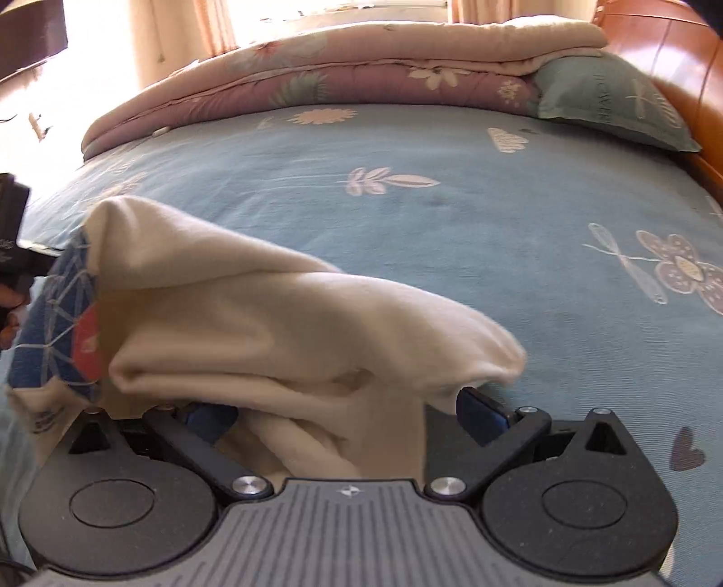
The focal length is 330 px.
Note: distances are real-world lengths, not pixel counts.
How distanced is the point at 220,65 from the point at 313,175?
685mm

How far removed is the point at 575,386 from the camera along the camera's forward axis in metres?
0.183

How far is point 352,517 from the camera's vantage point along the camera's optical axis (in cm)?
4.9

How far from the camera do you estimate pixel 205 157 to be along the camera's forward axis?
55.7 cm

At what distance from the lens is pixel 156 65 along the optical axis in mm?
1663

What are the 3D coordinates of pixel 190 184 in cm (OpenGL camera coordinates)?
(-25.4, 20.2, -46.8)

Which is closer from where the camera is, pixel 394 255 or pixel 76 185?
pixel 394 255

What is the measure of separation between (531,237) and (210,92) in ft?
3.185

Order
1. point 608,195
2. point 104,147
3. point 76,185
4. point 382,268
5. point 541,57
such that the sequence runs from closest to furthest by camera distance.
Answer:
point 382,268 < point 608,195 < point 541,57 < point 76,185 < point 104,147

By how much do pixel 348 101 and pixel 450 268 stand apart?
0.678m

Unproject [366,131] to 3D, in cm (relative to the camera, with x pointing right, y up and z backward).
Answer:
(3.1, 32.5, -55.0)

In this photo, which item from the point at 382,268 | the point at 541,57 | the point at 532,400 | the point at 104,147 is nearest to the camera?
the point at 532,400

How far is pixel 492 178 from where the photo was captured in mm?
381

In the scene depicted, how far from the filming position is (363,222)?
0.332 meters

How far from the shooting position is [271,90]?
74.9cm

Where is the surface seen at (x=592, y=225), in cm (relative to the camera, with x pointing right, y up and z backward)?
(27.6, 9.7, -30.3)

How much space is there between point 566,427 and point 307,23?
8.670ft

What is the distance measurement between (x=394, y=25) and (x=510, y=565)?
93.1cm

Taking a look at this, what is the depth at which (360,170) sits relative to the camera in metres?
0.424

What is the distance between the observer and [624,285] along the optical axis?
0.236 meters

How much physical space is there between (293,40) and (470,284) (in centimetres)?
82.9

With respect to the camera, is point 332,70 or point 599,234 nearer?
point 599,234

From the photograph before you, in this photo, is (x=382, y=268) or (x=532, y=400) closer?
(x=532, y=400)
